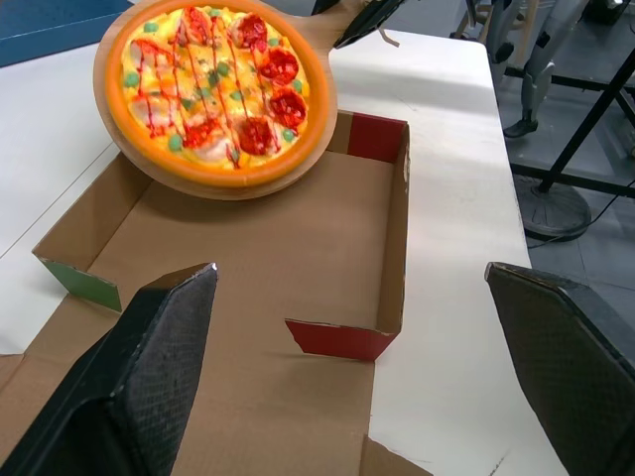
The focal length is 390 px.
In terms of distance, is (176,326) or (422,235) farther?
(422,235)

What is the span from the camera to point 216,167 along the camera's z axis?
0.927 feet

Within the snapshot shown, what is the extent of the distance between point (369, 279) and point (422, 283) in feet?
0.125

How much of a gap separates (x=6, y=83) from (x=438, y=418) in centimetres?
52.7

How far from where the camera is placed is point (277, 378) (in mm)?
229

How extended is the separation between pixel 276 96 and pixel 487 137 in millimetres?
251

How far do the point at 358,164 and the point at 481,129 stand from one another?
0.171 meters

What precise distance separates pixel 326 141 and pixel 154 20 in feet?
0.521

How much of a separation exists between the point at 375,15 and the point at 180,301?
1.138ft

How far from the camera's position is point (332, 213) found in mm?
323

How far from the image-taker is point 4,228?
0.277 m

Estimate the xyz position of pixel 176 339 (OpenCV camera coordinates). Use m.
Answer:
(-0.027, 0.019, 0.072)

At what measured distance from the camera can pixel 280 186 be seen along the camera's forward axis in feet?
0.995

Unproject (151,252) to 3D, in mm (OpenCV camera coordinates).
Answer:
(-122, 10, 282)

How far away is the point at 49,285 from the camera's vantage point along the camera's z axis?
25.3 cm

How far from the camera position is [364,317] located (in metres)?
0.261

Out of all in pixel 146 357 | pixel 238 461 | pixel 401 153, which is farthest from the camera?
pixel 401 153

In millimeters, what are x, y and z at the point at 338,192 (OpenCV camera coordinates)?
(16, -40, 341)

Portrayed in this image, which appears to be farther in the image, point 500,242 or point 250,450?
point 500,242

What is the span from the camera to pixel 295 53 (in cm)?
32.4

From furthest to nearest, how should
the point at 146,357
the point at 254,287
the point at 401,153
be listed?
the point at 401,153
the point at 254,287
the point at 146,357

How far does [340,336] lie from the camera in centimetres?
21.3

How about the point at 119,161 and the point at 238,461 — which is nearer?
the point at 238,461
